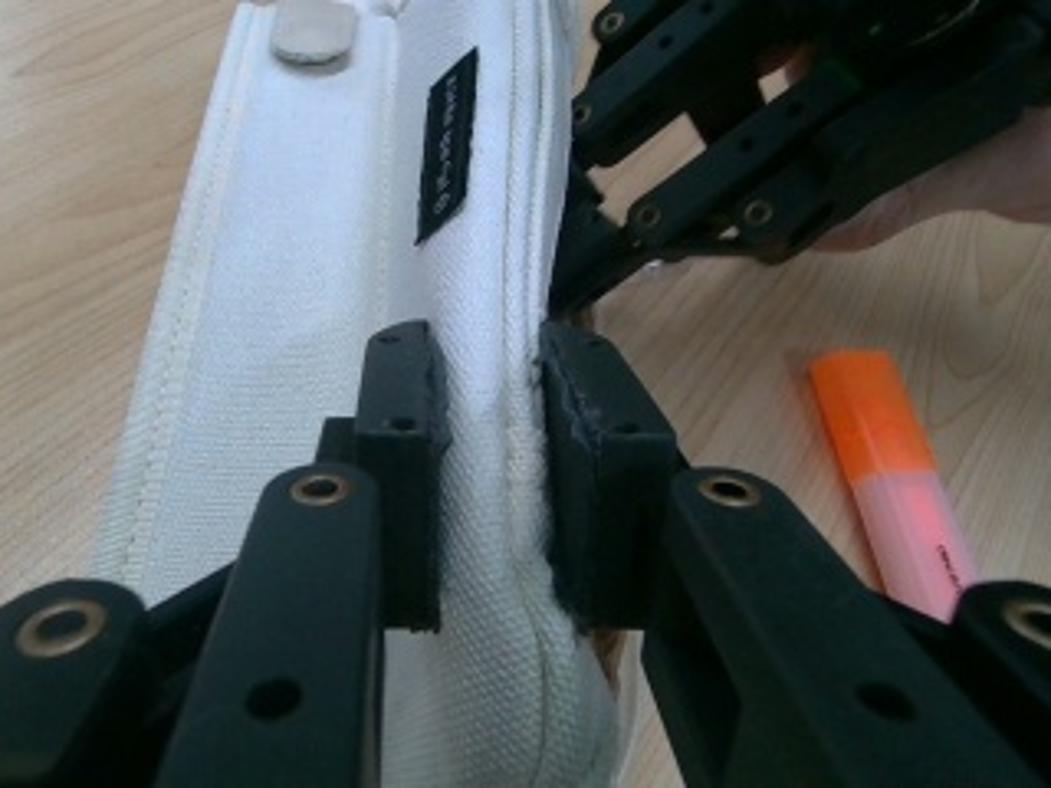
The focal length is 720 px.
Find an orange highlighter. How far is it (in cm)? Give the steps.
Position in the image: (921, 549)
Endpoints: (855, 499), (935, 468)
Size in the image = √((935 − 855)² + (499 − 468)²) = 86 px
Actual size ≈ 2.3 cm
Distance from the camera = focal length × actual size / size in the image = 720 × 2.3 / 86 = 19.3 cm
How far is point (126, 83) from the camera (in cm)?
22.7
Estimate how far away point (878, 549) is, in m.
0.197
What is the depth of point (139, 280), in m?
0.195
